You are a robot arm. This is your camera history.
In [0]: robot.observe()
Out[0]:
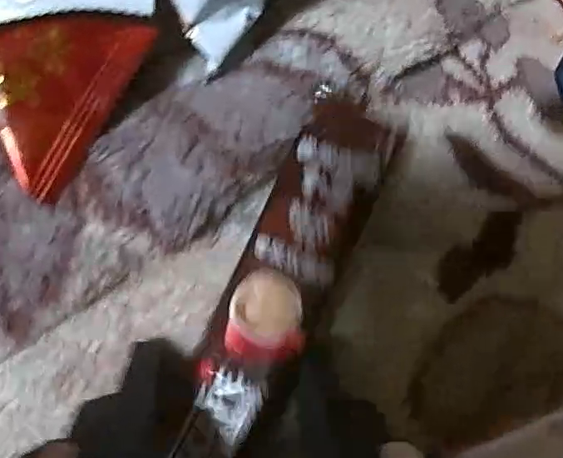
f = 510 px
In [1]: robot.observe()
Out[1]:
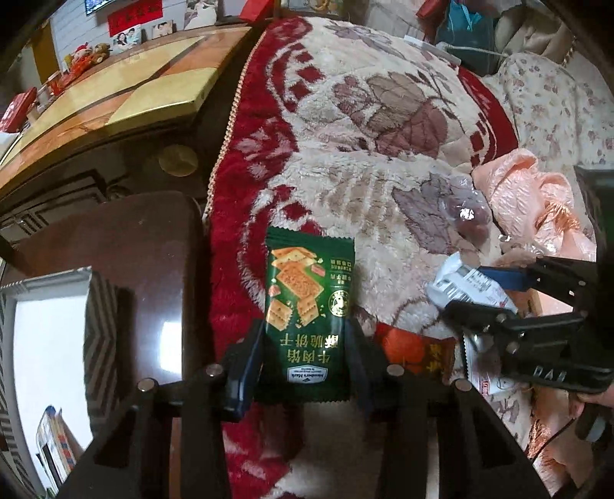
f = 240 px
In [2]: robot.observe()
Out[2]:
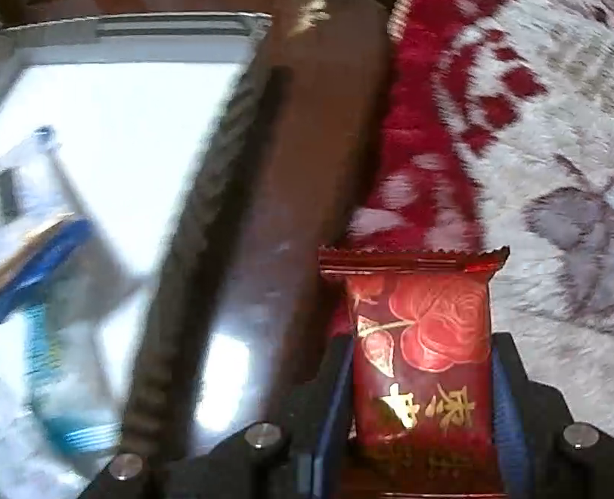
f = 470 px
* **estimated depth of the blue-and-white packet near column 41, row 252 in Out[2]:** 17.6cm
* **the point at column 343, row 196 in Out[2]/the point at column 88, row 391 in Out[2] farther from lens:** the point at column 343, row 196 in Out[2]
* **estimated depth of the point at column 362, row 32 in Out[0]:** 13.5cm
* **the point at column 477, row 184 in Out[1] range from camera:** 27.6cm
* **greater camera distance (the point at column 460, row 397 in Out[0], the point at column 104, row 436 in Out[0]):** the point at column 460, row 397 in Out[0]
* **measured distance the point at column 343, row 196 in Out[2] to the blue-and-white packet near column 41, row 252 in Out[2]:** 14.5cm
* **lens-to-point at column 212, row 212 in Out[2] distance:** 21.6cm
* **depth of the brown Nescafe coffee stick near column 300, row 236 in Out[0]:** 11.3cm
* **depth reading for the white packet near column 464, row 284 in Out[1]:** 15.5cm
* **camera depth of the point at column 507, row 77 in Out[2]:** 26.7cm
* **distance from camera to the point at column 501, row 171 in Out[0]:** 14.8cm
